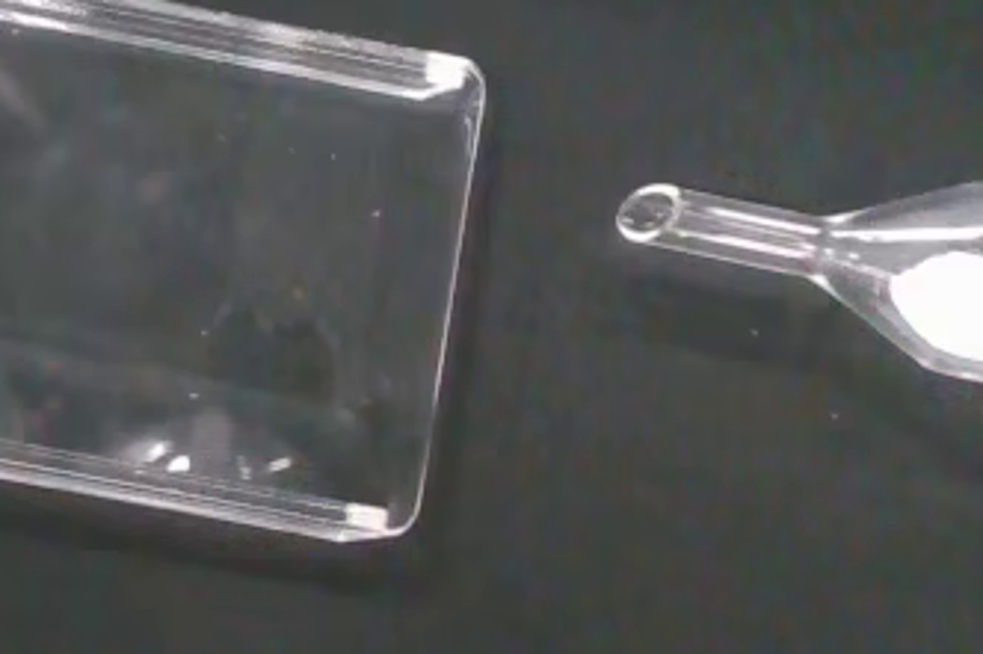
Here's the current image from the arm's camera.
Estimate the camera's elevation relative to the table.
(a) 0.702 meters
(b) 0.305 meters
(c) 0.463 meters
(b) 0.305 meters
